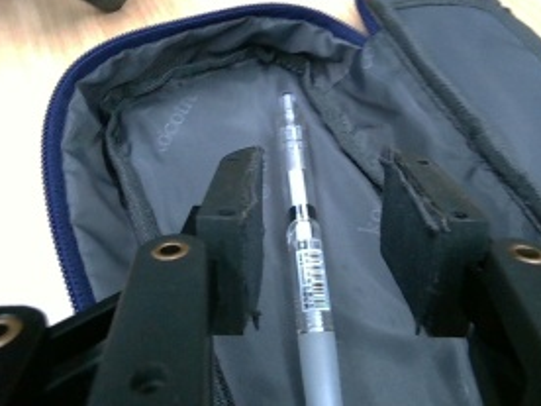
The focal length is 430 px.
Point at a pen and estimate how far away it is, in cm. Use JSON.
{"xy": [314, 318], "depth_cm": 13.4}
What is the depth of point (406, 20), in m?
0.184
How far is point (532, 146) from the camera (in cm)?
16.0
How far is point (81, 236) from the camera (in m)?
0.125
